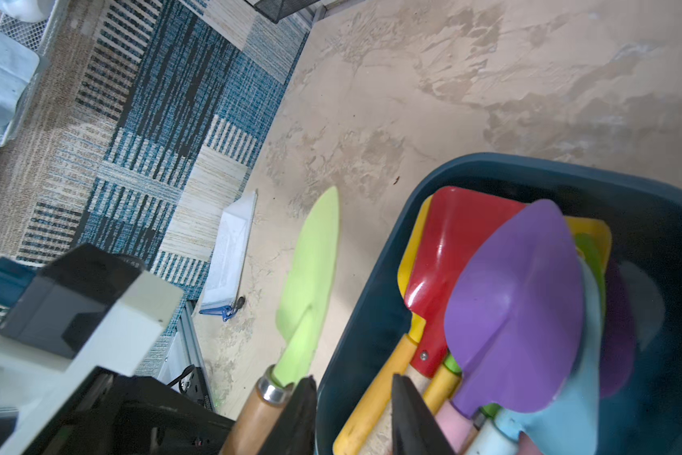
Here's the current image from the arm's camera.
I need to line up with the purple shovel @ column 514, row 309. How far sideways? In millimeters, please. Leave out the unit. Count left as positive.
-87
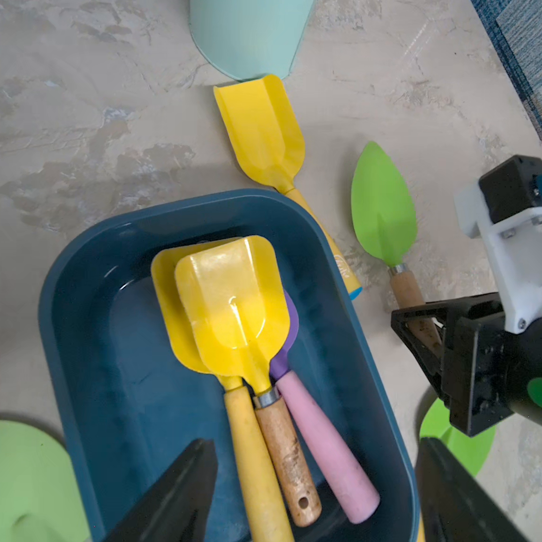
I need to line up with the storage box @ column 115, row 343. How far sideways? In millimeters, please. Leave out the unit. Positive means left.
+136
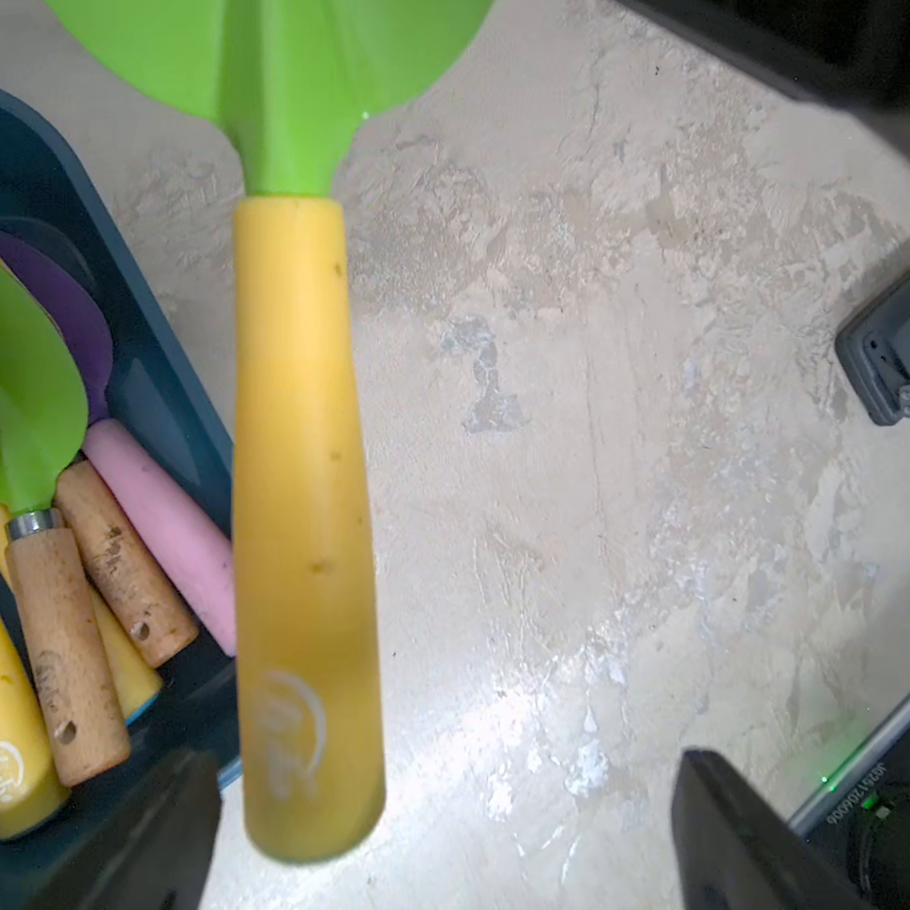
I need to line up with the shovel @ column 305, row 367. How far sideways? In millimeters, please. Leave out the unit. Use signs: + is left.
+22
